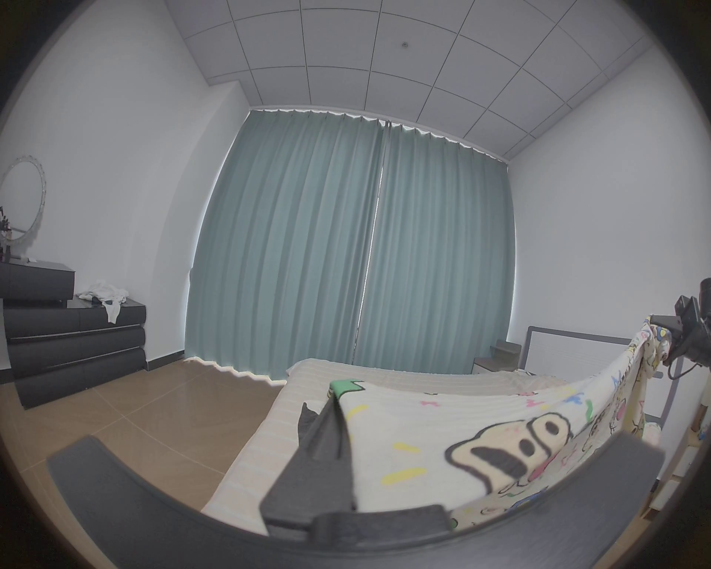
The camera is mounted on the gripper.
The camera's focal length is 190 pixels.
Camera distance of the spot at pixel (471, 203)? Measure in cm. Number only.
177
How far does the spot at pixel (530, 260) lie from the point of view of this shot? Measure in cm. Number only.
153
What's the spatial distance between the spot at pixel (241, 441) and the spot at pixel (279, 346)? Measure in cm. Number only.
86
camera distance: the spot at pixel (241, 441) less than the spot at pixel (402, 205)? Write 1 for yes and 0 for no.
1
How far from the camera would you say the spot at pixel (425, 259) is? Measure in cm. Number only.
170
